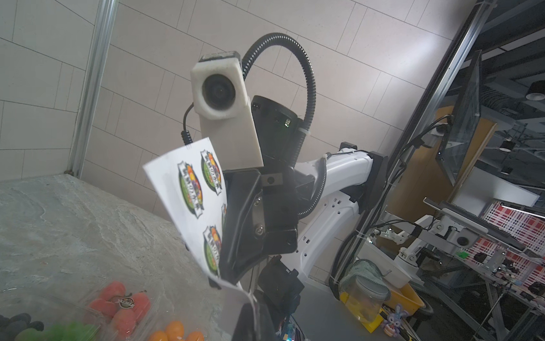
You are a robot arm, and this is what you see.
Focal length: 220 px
Query: Work out how far pixel (412, 15) is from pixel (132, 164).
A) 177 inches
B) 82 inches
C) 17 inches
D) 38 inches
Result: D)
Query: How much distance separates the camera from pixel (132, 164)?
A) 61 inches
B) 28 inches
C) 13 inches
D) 6 inches
Result: B)
Query: Could you estimate how far pixel (102, 127) is from the camera?
A) 28 inches
B) 13 inches
Result: A)
Query: How far from the camera would you say pixel (412, 15) is?
A) 100 inches
B) 26 inches
C) 64 inches
D) 41 inches
Result: B)
Query: Depth to pixel (4, 30), please.
A) 37 inches
B) 161 inches
C) 18 inches
D) 77 inches
Result: C)
Query: Tell me how far into the scene pixel (6, 40) sits, measured from the camera.
A) 18 inches
B) 13 inches
Result: A)
Query: Going by depth from the camera, is pixel (312, 332) the nearer one relative to pixel (174, 128)?
A) No
B) Yes
Result: B)
Query: what's the real distance pixel (174, 128) to pixel (4, 30)
A) 24 inches
B) 16 inches
Result: B)
